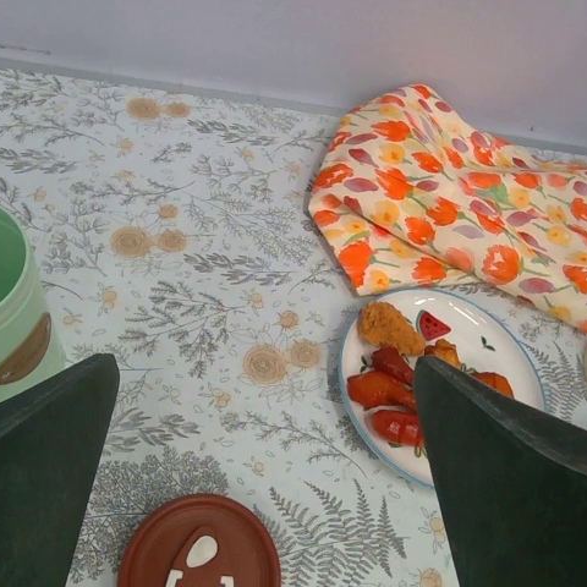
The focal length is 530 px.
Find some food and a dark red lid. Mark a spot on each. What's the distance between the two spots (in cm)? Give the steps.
Food: at (384, 329), depth ≈ 48.6 cm
Dark red lid: at (197, 516), depth ≈ 38.6 cm
Difference in the image plane ≈ 20.6 cm
Depth difference = 48.6 - 38.6 = 10.0 cm
Total distance = √(difference in the image plane² + depth difference²) = √(20.6² + 10.0²) = 22.9 cm
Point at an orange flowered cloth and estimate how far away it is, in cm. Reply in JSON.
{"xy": [442, 208], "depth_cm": 56.7}
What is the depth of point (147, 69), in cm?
66.4
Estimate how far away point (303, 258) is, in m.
0.56
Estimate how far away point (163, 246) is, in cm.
52.9
